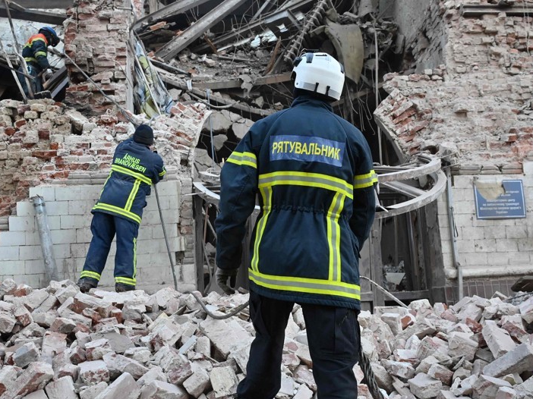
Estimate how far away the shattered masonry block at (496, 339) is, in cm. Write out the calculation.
Edge pixels: (486, 319), (506, 353)
True size ≈ 24.1 cm
Apparent size = √((506 - 486)² + (353 - 319)²) = 39 px
Focal length ≈ 600 px
Depth = focal length × true size / apparent size = 600 × 24.1 / 39 = 370.8 cm
